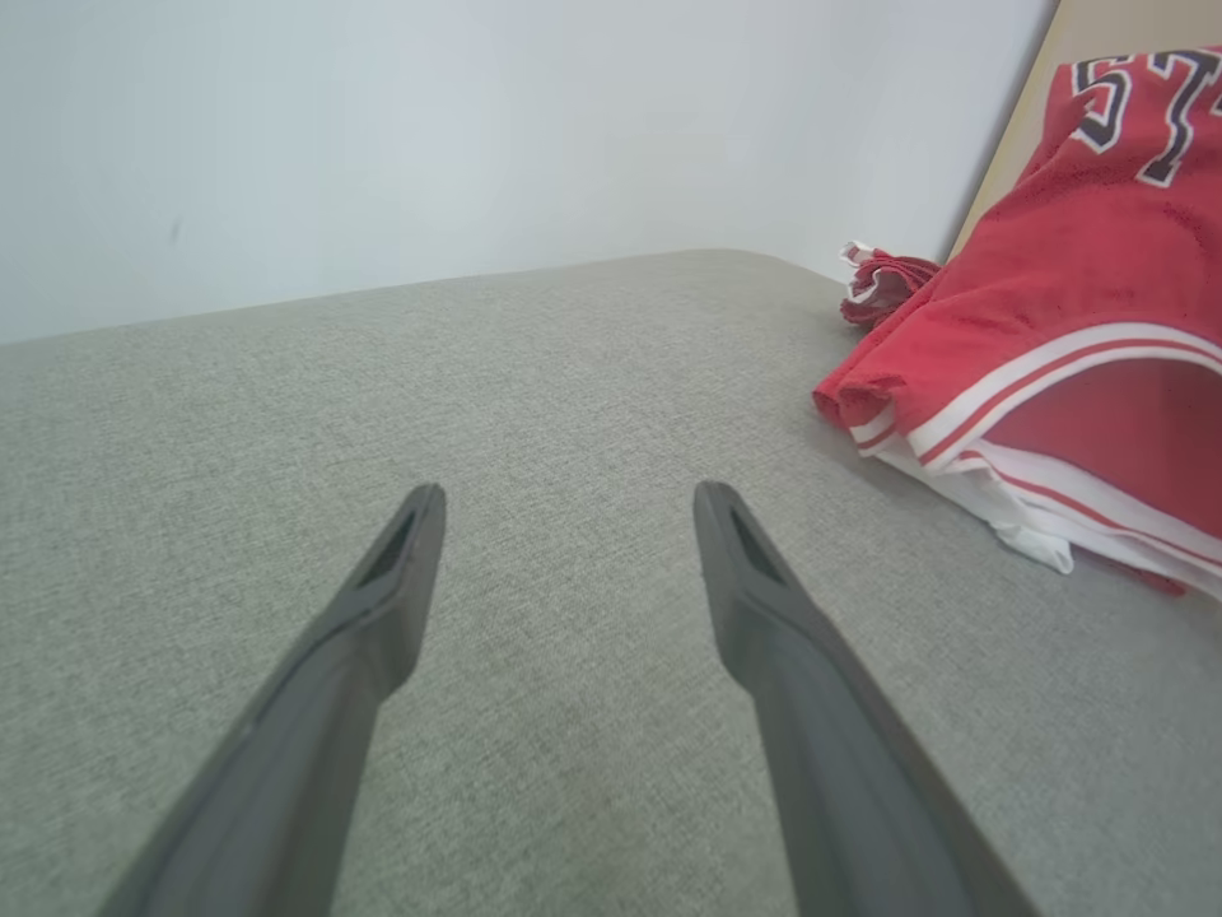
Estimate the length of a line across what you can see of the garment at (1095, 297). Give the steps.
Real size ≈ 20.0 cm
Edges: (1088, 548), (1103, 59)
Apparent size = sqrt((1103 - 1088)^2 + (548 - 59)^2) = 489 px
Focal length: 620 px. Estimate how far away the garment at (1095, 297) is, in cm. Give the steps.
Distance from the camera = focal length * real size / apparent size = 620 * 20.0 / 489 = 25.4 cm
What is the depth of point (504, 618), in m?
0.172
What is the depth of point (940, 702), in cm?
17.9
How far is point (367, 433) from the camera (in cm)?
23.0
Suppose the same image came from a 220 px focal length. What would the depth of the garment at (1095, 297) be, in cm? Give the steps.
Distance from the camera = focal length * real size / apparent size = 220 * 20.0 / 489 = 9.0 cm
